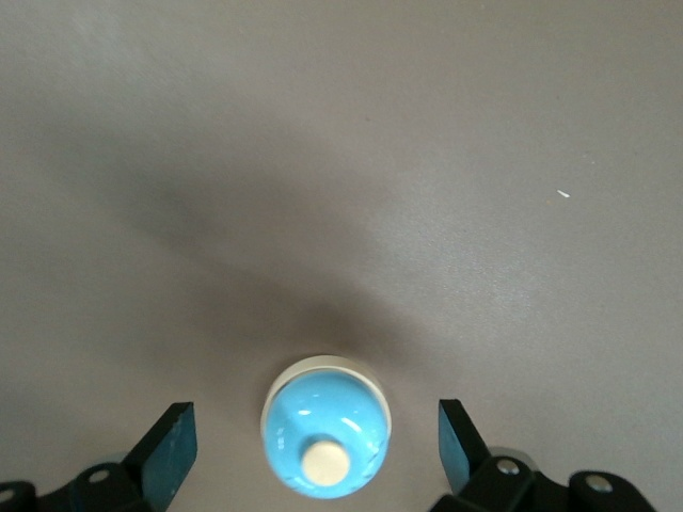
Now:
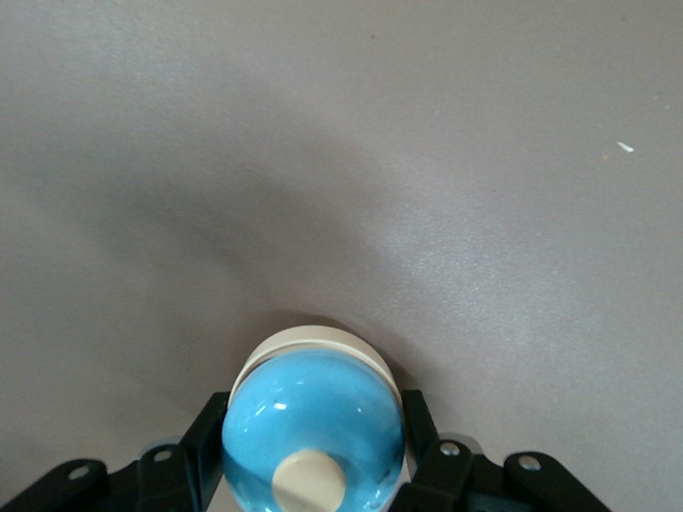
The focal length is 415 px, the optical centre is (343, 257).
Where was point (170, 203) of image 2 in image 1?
[215, 248]
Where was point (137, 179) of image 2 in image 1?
[189, 231]
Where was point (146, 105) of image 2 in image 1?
[194, 174]
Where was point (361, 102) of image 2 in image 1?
[360, 167]
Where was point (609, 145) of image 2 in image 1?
[551, 192]
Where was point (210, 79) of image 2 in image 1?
[243, 153]
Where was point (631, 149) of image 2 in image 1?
[567, 195]
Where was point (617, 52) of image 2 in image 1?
[554, 122]
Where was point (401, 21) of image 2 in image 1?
[389, 104]
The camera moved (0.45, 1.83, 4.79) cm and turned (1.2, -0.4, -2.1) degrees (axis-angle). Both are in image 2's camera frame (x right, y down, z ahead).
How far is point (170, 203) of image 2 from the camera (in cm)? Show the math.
In image 1: (215, 248)
Lens distortion: small
With the camera's turn undone = (215, 248) rotated by (-1.2, 0.4, 2.1) degrees = (218, 252)
Parallax in y = 252 - 203 = 49 px
Pixels from centre = 252 - 257 = -5 px
Depth = (focal length × move down - pixels from centre × move ahead) / parallax = (415 × 1.83 - (-5) × 4.79) / 49 = (759.45 - (-23.95)) / 49 = 783.4 / 49 = 16.0 cm
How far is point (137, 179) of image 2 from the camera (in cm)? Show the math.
In image 1: (189, 231)
Lens distortion: small
With the camera's turn undone = (189, 231) rotated by (-1.2, 0.4, 2.1) degrees = (193, 234)
Parallax in x = 193 - 137 = 56 px
Pixels from centre = 193 - 343 = -150 px
Depth = (focal length × move right - pixels from centre × move ahead) / parallax = (415 × 0.45 - (-150) × 4.79) / 56 = (186.75 - (-718.5)) / 56 = 905.25 / 56 = 16.2 cm
